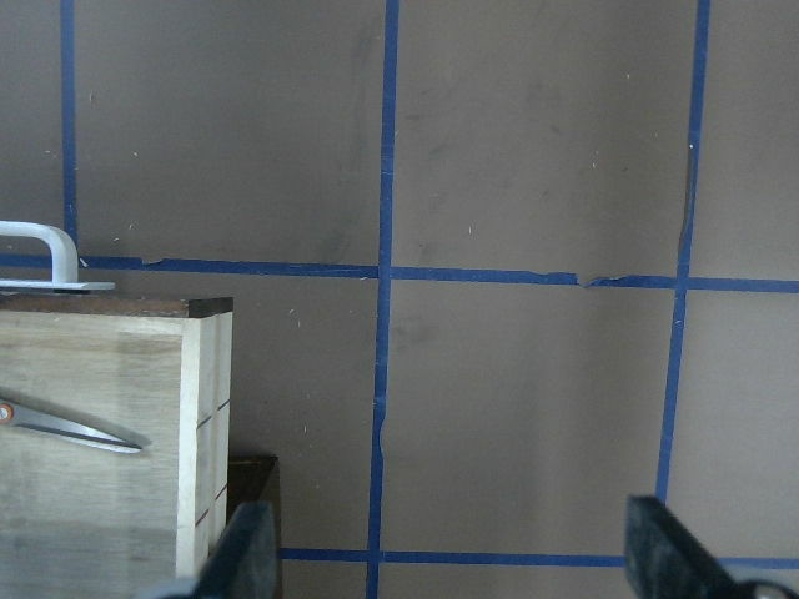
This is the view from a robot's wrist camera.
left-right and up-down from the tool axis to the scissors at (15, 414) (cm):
left: 24.1, then down: 2.6
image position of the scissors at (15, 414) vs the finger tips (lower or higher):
higher
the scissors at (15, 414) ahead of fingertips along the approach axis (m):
0.179
